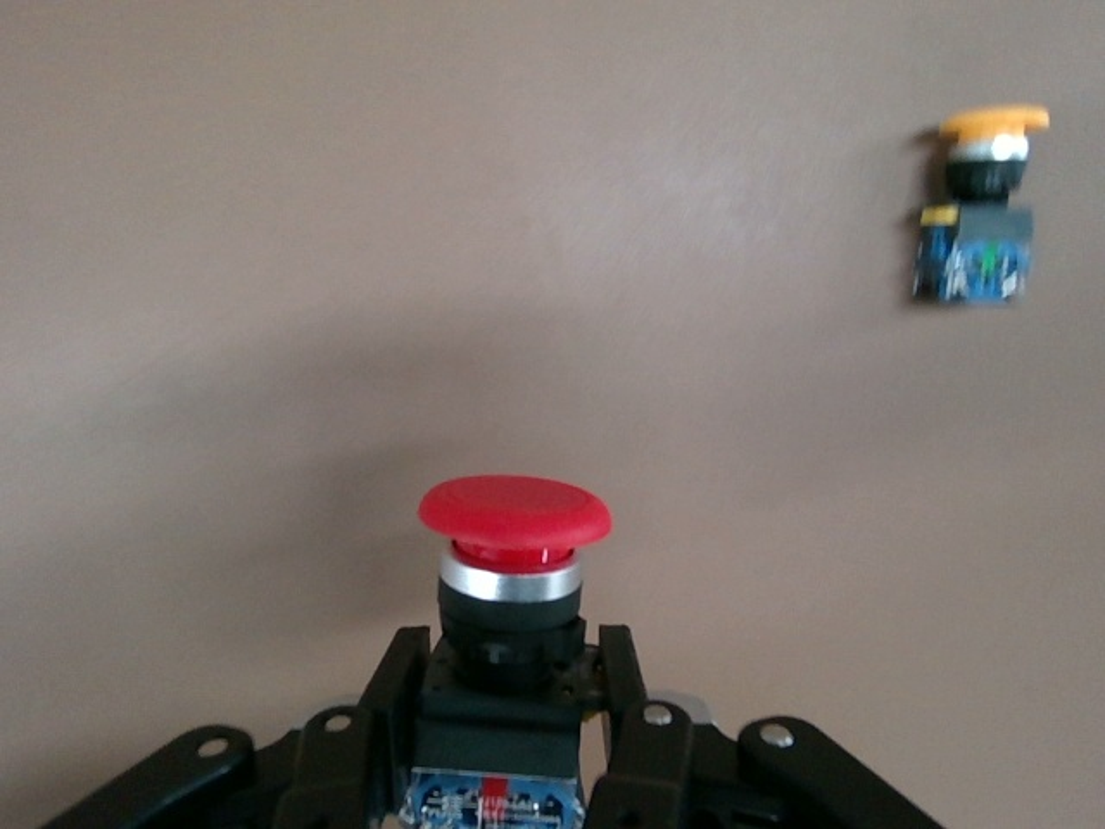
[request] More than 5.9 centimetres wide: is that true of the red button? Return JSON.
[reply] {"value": false}
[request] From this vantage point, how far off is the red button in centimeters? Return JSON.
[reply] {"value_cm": 12.5}
